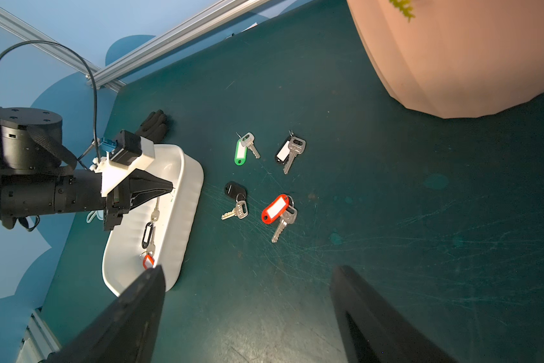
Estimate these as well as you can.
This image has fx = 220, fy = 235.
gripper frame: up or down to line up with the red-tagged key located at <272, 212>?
down
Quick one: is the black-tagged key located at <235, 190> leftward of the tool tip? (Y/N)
Y
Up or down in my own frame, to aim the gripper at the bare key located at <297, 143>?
down
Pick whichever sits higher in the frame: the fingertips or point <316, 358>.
the fingertips
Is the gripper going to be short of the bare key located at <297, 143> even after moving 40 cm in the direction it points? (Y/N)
N
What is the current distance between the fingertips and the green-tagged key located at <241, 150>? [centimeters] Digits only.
29.8
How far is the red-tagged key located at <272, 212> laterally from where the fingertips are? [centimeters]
right 3.6
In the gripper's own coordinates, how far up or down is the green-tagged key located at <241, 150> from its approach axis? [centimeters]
down 6.6
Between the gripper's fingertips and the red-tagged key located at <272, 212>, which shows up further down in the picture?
the gripper's fingertips
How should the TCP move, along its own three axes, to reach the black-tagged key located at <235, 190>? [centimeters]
left 1.9; down 11.5; forward 24.5
